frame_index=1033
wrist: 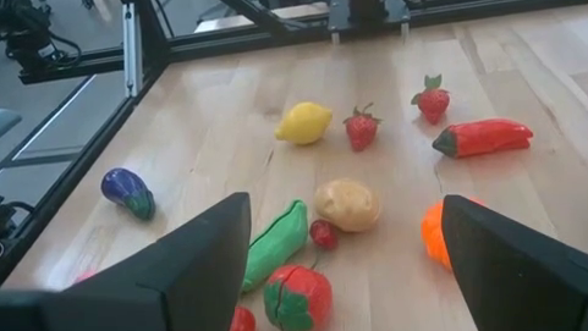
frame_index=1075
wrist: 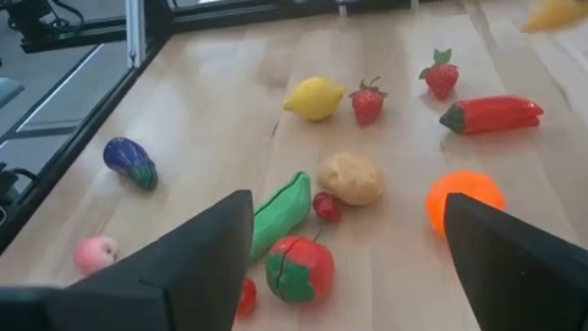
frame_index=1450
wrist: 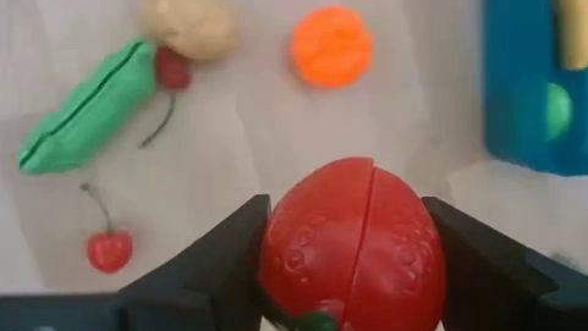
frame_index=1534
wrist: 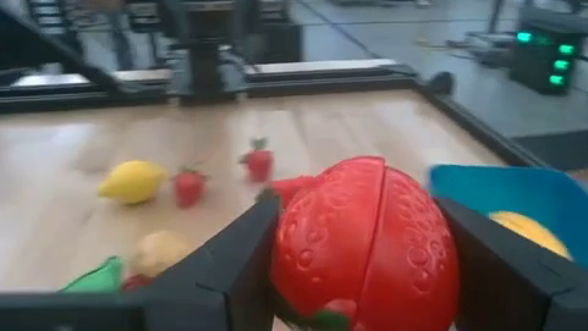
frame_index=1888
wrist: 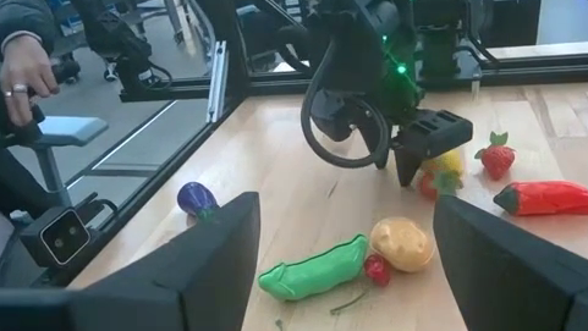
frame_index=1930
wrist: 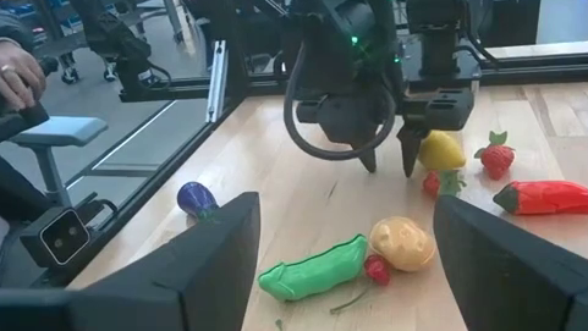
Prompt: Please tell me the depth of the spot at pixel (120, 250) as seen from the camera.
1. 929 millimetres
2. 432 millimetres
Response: 2.

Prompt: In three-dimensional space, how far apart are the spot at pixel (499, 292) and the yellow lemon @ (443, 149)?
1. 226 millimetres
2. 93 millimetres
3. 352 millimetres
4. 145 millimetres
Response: 3.

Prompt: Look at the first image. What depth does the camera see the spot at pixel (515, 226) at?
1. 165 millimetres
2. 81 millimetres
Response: 2.

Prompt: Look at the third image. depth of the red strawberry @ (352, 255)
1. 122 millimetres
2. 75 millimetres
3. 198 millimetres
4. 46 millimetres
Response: 2.

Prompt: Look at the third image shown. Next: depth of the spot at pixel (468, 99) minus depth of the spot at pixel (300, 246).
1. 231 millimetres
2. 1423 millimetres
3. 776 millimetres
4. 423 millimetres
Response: 1.

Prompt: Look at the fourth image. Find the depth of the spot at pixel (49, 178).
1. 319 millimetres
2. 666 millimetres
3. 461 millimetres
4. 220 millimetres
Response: 3.

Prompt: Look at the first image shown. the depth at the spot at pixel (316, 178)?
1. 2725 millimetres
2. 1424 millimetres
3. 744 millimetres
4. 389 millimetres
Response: 4.

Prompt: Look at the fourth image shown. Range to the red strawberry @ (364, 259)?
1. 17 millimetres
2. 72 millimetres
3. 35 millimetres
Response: 2.

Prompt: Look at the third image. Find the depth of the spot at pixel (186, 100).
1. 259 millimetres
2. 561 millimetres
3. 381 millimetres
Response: 1.

